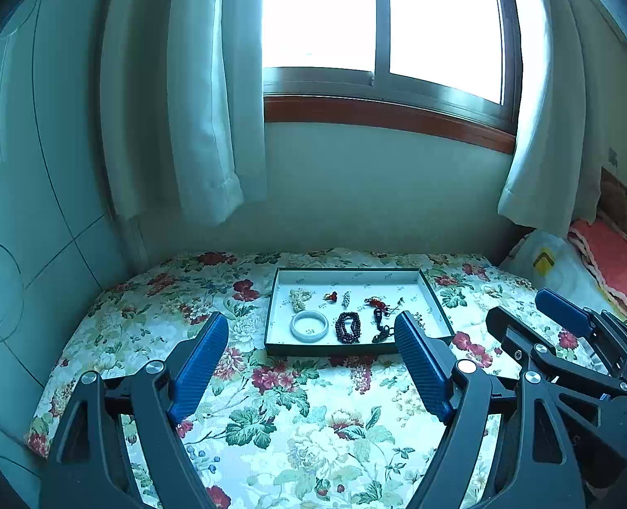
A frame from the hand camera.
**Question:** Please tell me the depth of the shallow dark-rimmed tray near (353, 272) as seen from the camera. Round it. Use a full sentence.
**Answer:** In this image, the depth of the shallow dark-rimmed tray near (353, 272) is roughly 0.56 meters.

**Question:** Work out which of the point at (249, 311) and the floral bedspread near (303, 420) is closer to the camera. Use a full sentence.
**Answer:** Between the point at (249, 311) and the floral bedspread near (303, 420), the lens is nearest to the floral bedspread near (303, 420).

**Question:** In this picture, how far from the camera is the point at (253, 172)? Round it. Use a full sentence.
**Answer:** Relative to the camera, the point at (253, 172) sits at a depth of 0.56 meters.

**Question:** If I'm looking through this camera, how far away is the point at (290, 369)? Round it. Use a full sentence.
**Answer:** The point at (290, 369) lies at roughly 0.38 meters from the camera.

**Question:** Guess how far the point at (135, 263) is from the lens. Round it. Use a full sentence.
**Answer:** The camera is separated from the point at (135, 263) by 0.74 meters.

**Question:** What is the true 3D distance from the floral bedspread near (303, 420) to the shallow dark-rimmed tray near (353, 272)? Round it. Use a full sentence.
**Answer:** A straight line from the floral bedspread near (303, 420) to the shallow dark-rimmed tray near (353, 272) would be 0.34 meters long.

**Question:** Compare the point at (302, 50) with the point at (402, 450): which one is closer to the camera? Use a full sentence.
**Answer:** Of the two, the point at (302, 50) and the point at (402, 450), the one nearest the camera is the point at (402, 450).

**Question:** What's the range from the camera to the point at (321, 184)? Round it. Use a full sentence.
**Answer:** The distance from the camera to the point at (321, 184) is 0.68 meters.

